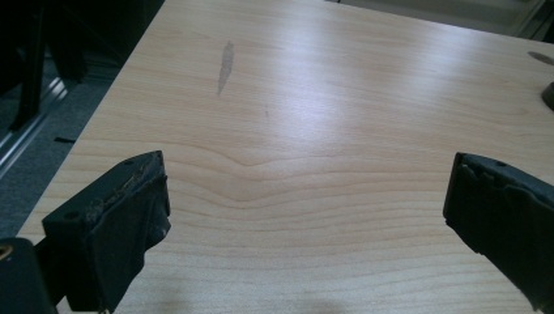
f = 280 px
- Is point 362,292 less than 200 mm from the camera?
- Yep
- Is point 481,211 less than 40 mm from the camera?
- Nope
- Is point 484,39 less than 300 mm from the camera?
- Nope
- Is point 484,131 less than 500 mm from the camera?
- Yep
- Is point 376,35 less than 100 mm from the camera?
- Nope
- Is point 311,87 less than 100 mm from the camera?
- Nope
